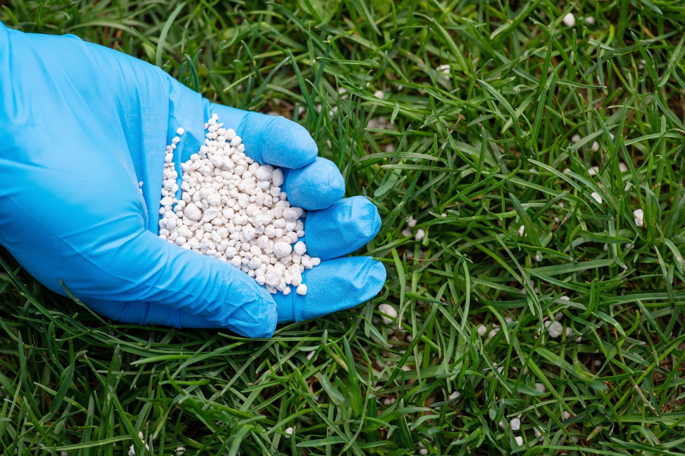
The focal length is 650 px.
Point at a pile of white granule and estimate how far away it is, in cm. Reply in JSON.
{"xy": [234, 211], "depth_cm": 26.7}
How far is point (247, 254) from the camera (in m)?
0.263
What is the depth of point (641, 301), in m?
0.271
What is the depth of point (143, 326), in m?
0.267
